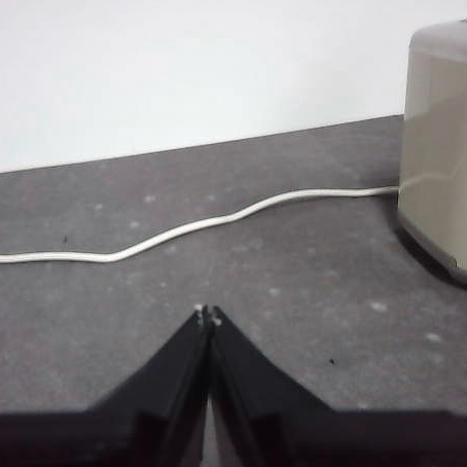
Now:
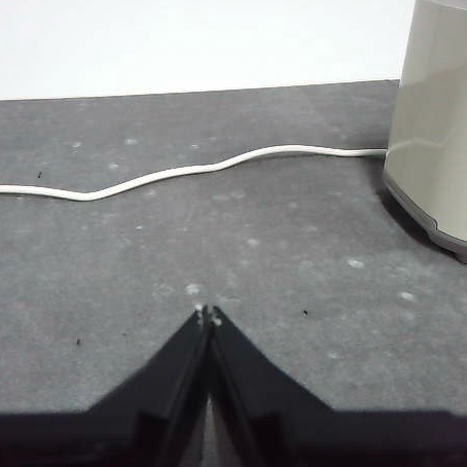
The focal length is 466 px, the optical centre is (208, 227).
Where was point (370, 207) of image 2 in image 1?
[389, 246]
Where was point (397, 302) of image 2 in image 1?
[424, 345]
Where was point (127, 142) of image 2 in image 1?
[146, 200]
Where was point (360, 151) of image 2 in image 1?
[374, 190]
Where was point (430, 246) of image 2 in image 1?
[452, 283]
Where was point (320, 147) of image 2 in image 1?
[333, 189]
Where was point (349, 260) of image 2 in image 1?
[372, 304]
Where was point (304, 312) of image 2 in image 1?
[331, 361]
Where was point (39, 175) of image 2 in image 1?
[65, 240]
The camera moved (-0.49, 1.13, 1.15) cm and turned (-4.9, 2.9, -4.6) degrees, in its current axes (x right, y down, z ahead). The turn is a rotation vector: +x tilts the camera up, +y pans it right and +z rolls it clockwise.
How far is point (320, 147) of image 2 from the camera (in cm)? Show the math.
Match in image 1: (333, 189)
Lens distortion: small
Without the rotation = (333, 189) rotated by (4.9, -2.9, 4.6) degrees = (313, 158)
Disparity in y = 158 - 147 = 11 px
Pixels from centre = 158 - 227 = -69 px
Depth = (focal length * move down - pixels from centre * move ahead) / disparity = (466 * 1.13 - (-69) * 1.15) / 11 = (526.58 - (-79.35)) / 11 = 605.93 / 11 = 55.1 cm
